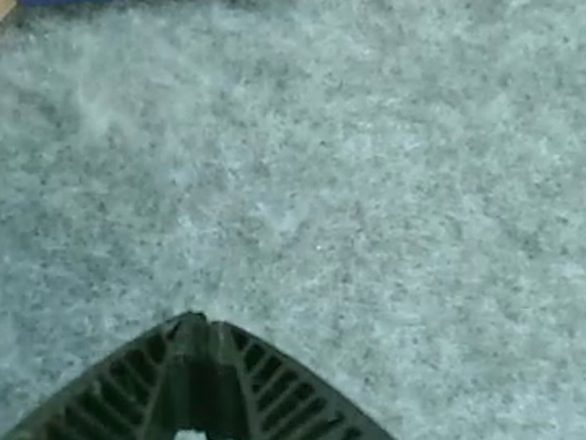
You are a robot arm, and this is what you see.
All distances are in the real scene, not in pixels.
Distance between the spot at (283, 396) and the spot at (153, 255) please
Round it.
Answer:
Approximately 6 centimeters.
How far into the scene is the spot at (153, 255), counting from the camera? Round it.
Answer:
Approximately 15 centimeters.
Tell me the distance from the camera to the spot at (427, 83). Round it.
Answer:
Approximately 17 centimeters.
